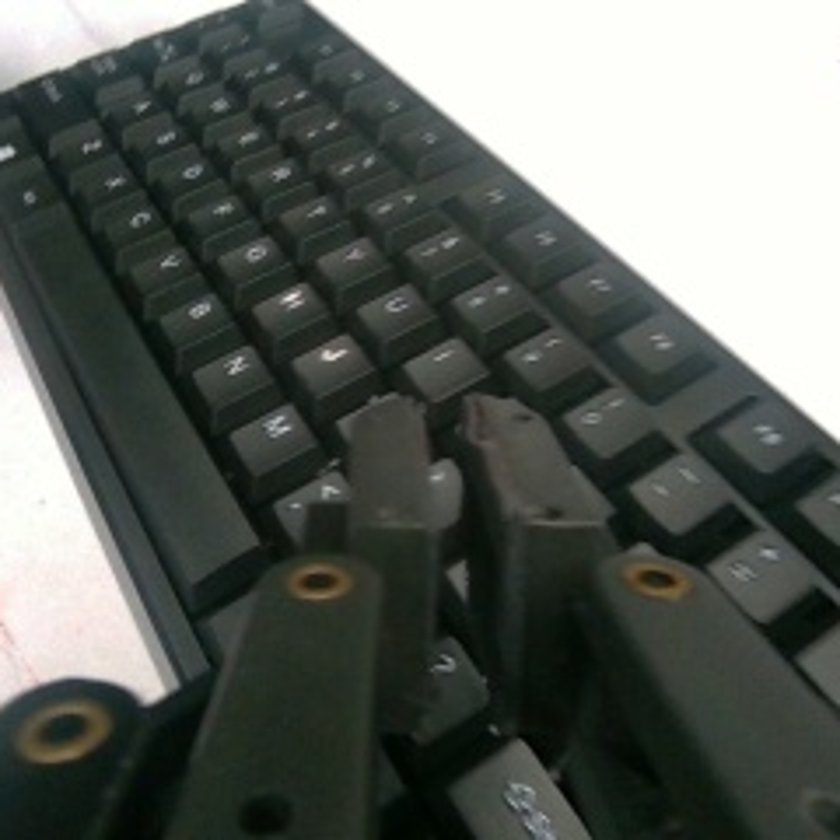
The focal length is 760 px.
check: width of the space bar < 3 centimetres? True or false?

True

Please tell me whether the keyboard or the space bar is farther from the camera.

The keyboard

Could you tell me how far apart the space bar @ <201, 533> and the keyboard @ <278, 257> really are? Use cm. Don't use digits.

Seven centimetres

